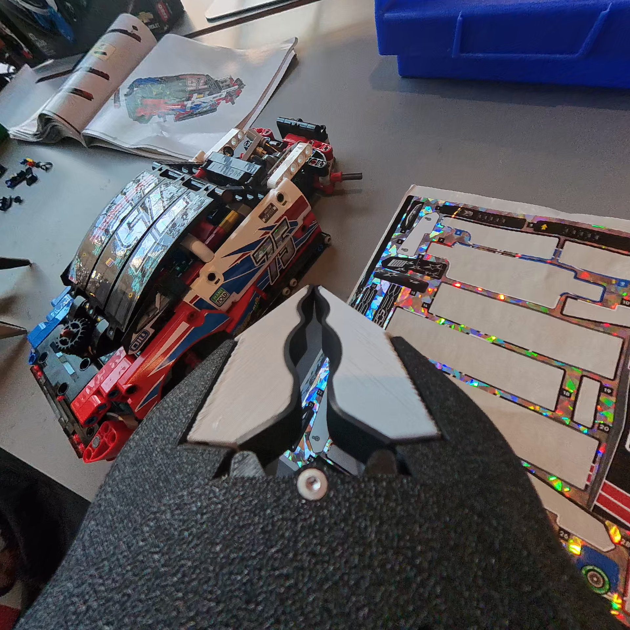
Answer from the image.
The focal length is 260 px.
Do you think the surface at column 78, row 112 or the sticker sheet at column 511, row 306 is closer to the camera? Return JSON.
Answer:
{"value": "sticker sheet at column 511, row 306"}
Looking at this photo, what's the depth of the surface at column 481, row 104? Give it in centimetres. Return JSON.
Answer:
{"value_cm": 20.3}
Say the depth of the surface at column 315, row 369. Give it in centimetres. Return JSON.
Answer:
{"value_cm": 16.2}
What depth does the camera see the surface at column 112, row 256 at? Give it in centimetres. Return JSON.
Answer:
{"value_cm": 15.0}
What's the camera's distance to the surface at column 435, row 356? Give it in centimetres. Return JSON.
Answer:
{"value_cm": 14.5}
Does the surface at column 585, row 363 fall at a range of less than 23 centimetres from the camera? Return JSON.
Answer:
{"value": true}
